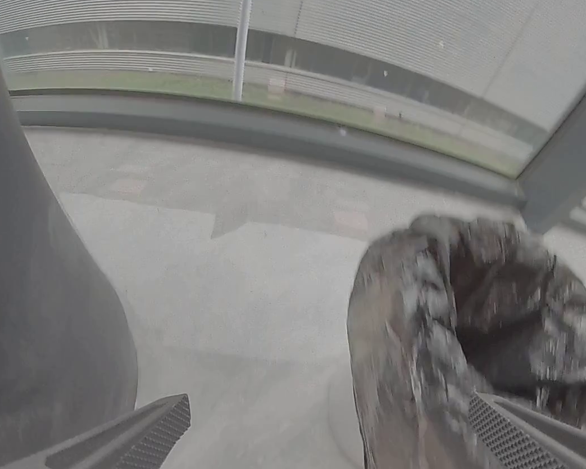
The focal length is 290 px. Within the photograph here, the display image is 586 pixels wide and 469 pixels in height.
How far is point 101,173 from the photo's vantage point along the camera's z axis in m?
0.493

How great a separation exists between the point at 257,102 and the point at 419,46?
339 millimetres

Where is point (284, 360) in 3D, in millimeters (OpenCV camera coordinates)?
(-13, 158, 348)

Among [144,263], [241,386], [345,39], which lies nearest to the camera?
[241,386]

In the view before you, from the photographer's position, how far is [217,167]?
545 millimetres

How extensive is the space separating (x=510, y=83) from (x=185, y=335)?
746 millimetres

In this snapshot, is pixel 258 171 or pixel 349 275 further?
pixel 258 171

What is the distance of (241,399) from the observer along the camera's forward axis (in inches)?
12.19

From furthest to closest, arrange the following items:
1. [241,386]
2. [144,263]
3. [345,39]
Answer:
1. [345,39]
2. [144,263]
3. [241,386]

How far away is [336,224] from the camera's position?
504 mm

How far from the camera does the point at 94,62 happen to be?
523 millimetres

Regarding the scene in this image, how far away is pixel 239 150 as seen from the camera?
0.581m

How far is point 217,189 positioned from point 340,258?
246 mm

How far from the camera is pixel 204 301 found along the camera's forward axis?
0.380 metres

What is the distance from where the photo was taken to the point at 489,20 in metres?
0.395

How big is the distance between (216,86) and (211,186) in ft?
0.753

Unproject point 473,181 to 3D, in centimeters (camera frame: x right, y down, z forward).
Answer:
(41.8, -13.0, 59.8)

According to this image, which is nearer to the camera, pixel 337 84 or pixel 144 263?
pixel 144 263

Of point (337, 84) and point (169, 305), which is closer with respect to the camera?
point (169, 305)

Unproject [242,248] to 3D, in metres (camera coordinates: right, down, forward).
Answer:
(-0.077, 0.021, 0.442)

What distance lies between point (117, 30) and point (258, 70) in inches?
12.03

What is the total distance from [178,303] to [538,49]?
2.580 feet

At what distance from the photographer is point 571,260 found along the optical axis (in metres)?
0.573
